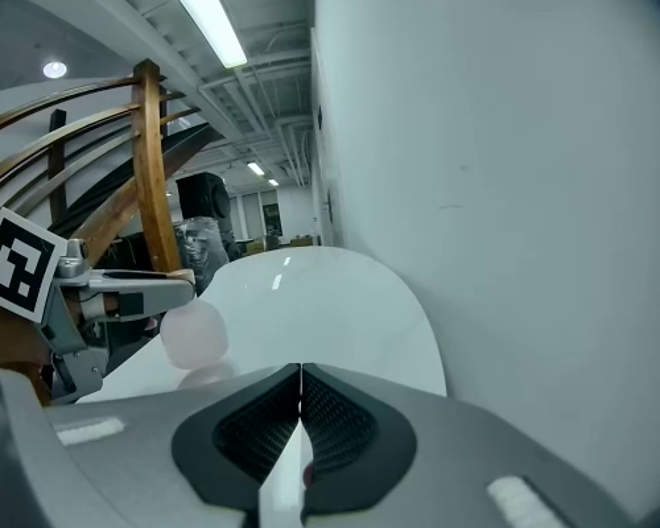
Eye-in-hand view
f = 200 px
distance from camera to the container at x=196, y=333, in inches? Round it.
Estimated at 7 in.
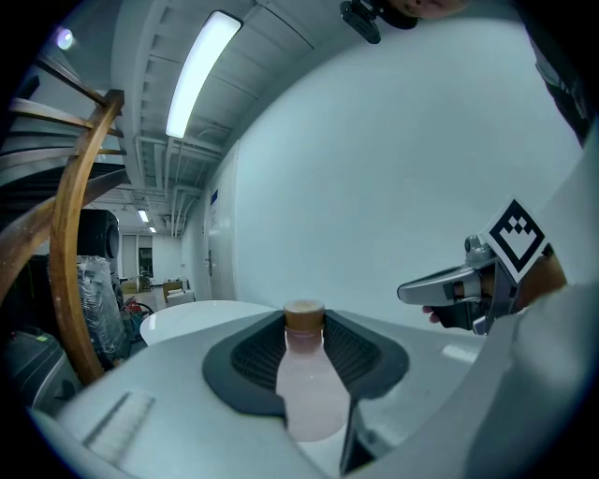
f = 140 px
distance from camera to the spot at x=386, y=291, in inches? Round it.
Estimated at 14 in.
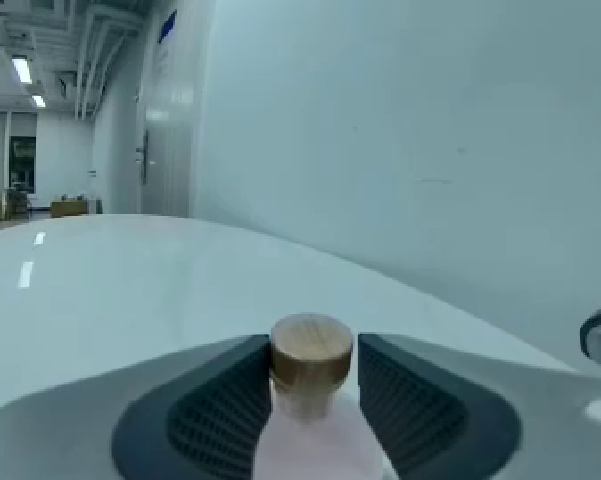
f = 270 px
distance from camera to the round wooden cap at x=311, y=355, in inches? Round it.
Estimated at 3 in.
